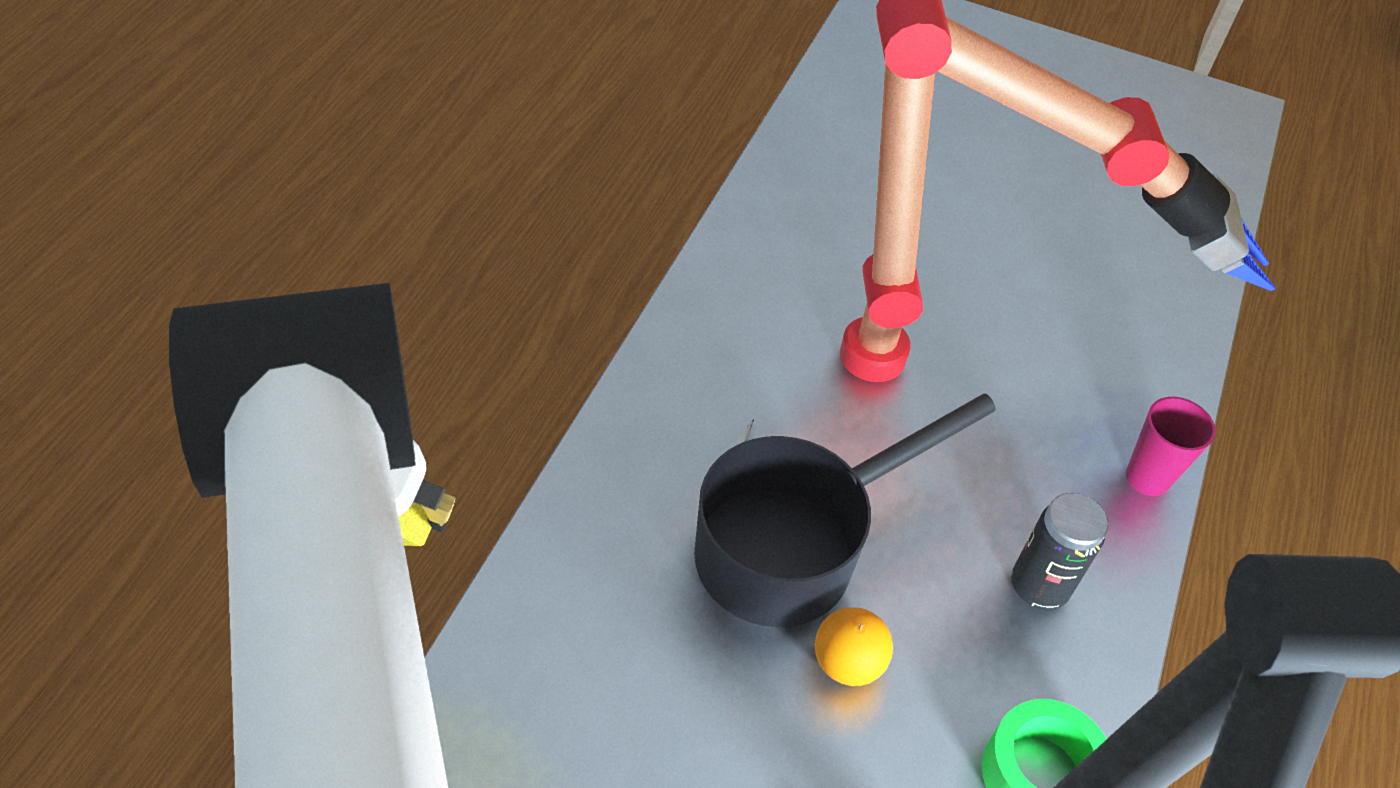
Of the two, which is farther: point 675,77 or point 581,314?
point 675,77

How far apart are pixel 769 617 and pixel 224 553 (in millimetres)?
1341

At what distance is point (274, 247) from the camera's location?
107.23 inches

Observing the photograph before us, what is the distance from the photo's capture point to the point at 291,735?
1.600 feet

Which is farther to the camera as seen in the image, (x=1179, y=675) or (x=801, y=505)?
(x=801, y=505)

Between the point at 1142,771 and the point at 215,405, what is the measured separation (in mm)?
535

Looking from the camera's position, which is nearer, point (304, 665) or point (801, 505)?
point (304, 665)

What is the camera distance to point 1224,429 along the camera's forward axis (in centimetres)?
262.5

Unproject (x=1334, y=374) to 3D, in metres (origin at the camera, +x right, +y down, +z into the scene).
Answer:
(1.348, -0.041, 2.744)

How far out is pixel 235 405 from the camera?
0.658 meters

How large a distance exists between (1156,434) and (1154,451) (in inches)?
1.00

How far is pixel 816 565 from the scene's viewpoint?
133.3cm

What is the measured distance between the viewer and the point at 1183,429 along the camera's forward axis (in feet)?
4.614

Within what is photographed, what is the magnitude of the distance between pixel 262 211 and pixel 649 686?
1910 millimetres

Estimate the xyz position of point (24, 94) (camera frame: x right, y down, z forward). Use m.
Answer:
(-1.545, -0.685, 2.954)

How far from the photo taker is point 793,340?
5.010 ft

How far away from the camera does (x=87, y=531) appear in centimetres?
227.0
